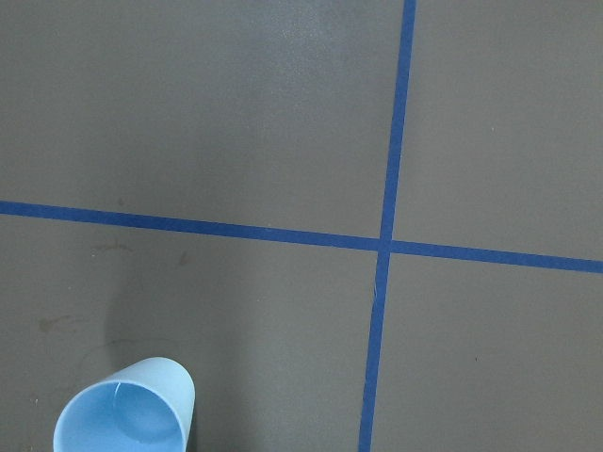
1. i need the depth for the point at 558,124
35.3 cm
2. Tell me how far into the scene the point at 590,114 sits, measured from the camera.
35.4 cm
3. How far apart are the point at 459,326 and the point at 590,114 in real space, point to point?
20.4 cm
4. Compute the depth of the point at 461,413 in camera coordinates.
34.9 cm
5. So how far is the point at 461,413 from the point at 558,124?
24.7 cm
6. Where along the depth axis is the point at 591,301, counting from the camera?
35.5 cm
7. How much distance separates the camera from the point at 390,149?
34.6 cm
